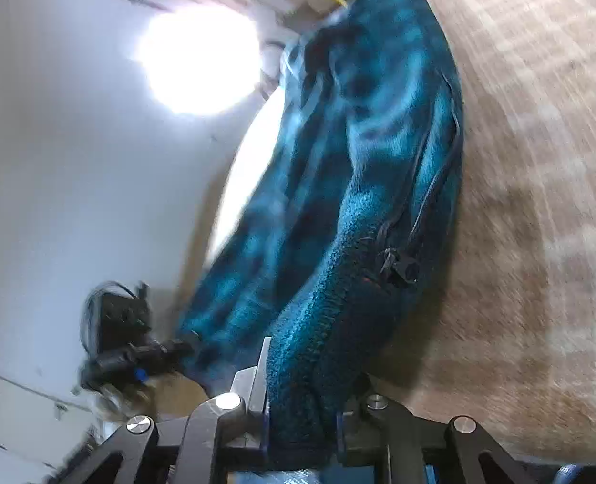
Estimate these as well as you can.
Q1. Figure out the depth difference between pixel (x=505, y=214) and the closer pixel (x=318, y=448)
Reply in plain English.
A1. The camera's distance to pixel (x=505, y=214) is greater than its distance to pixel (x=318, y=448) by 3.9cm.

Q2. Tell me the distance from the viewpoint to the bright lamp @ (x=199, y=61). Reply in plain English.
A2. In camera coordinates, the bright lamp @ (x=199, y=61) has a depth of 70.6cm.

Q3. What depth does the camera see pixel (x=454, y=477) at? Reply in plain English.
A3. The z-distance from the camera to pixel (x=454, y=477) is 4.6cm.

Q4. If I'm looking through this camera, how far away is pixel (x=210, y=406)? Reply in plain English.
A4. Pixel (x=210, y=406) is at a depth of 7.2cm.

Q5. Work out how far the bright lamp @ (x=199, y=61) is from pixel (x=100, y=341). Reply in plain English.
A5. Measured point to point, the bright lamp @ (x=199, y=61) and pixel (x=100, y=341) are 78.6cm apart.

